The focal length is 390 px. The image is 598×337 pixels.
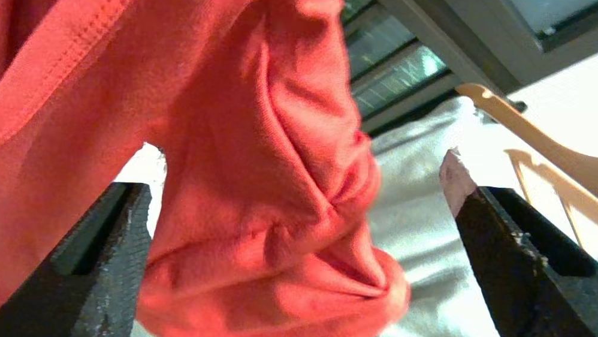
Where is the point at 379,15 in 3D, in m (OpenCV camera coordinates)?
(0.144, -0.276, 0.713)

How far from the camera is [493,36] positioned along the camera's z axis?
0.757 m

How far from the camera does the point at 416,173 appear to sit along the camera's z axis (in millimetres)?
612

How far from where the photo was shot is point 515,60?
31.93 inches

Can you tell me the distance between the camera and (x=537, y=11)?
0.743 metres

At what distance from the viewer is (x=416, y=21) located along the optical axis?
2.263ft

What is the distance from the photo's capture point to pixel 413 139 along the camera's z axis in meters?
0.632

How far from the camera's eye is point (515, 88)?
0.878m

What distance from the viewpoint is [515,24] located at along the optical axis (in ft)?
2.401

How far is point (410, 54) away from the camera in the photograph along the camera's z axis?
2.611 feet
